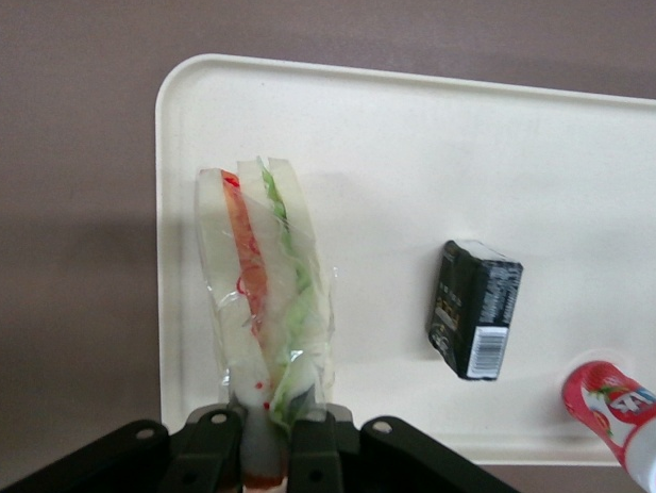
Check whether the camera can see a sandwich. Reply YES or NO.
YES

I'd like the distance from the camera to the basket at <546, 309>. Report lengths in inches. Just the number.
Not visible

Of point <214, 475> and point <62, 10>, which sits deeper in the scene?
point <62, 10>

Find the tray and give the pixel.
<401, 146>

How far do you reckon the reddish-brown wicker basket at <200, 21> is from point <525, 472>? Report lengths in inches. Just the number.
No reddish-brown wicker basket in view

